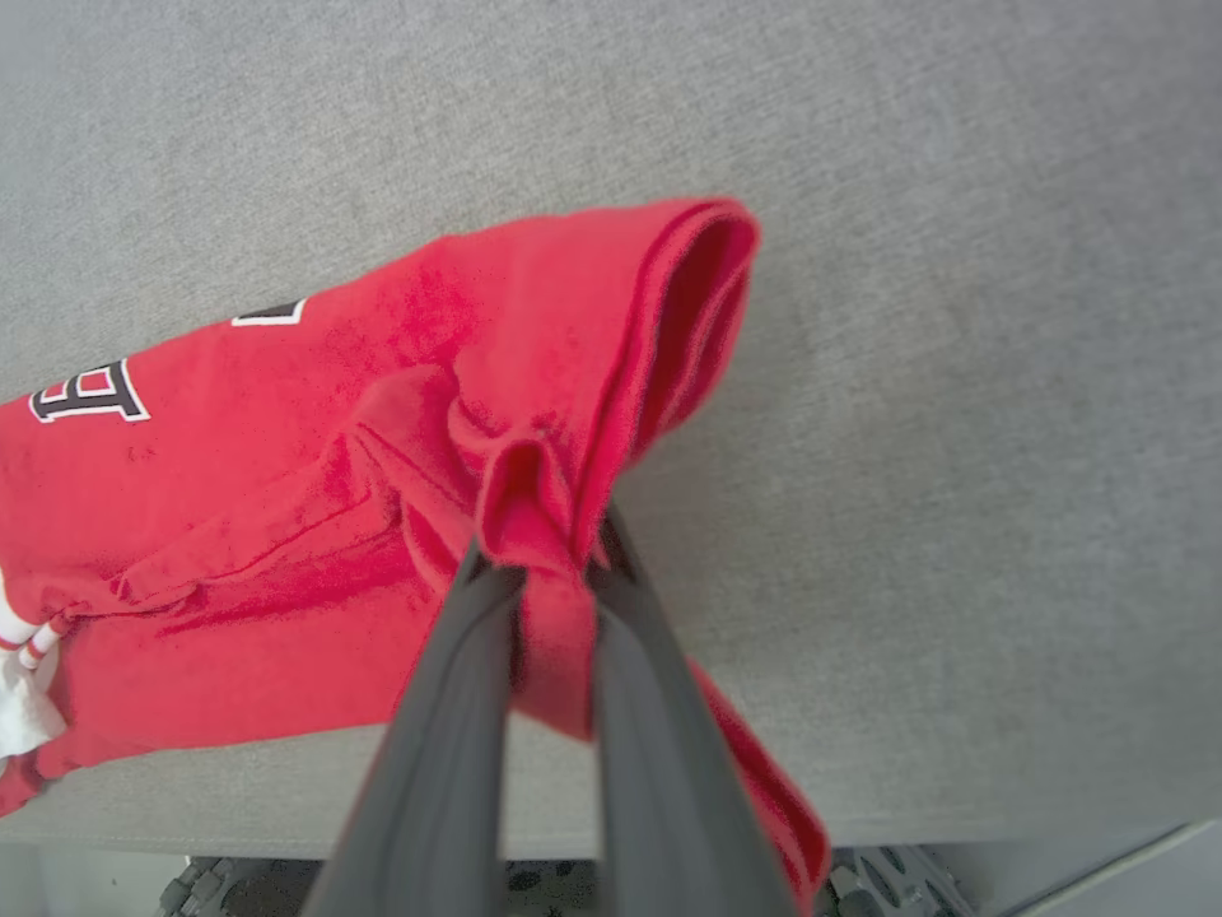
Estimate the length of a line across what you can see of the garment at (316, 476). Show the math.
Physical span ≈ 13.4 cm
Opposite edges: (291, 302), (352, 724)
Apparent span = √((352 - 291)² + (724 - 302)²) = 426 px
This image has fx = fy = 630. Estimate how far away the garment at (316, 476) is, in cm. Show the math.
Distance = focal length × physical span / apparent span = 630 × 13.4 / 426 = 19.8 cm
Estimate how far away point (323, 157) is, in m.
0.197
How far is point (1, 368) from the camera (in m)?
0.269
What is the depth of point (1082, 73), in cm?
12.6
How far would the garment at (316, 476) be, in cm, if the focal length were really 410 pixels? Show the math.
Distance = focal length × physical span / apparent span = 410 × 13.4 / 426 = 12.9 cm
